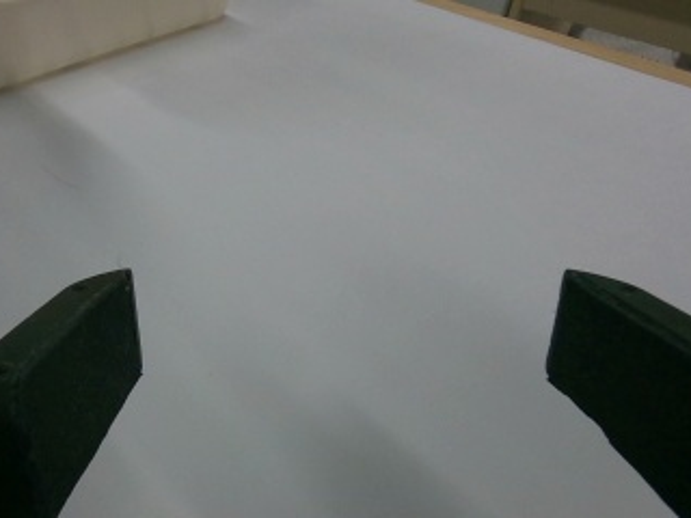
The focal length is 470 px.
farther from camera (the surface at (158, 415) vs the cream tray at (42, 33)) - the cream tray at (42, 33)
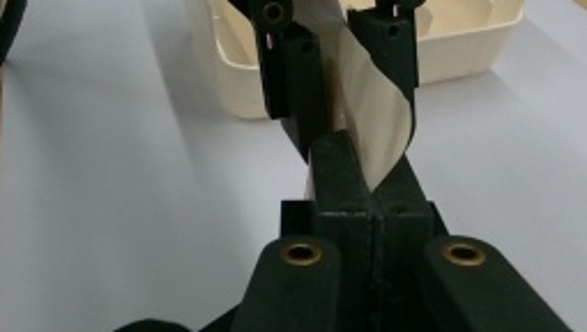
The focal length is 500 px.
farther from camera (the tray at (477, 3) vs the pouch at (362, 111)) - the tray
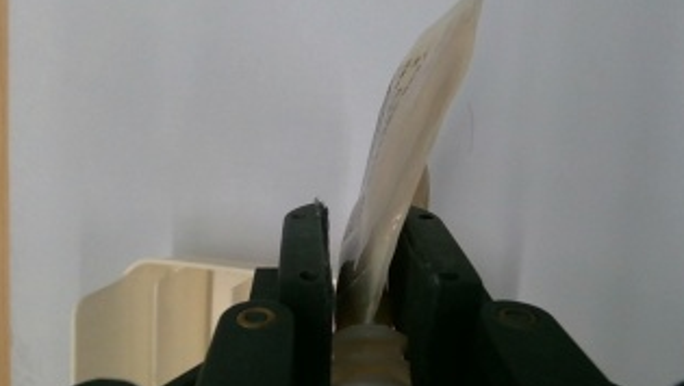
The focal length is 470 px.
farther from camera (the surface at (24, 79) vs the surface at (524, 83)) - the surface at (24, 79)
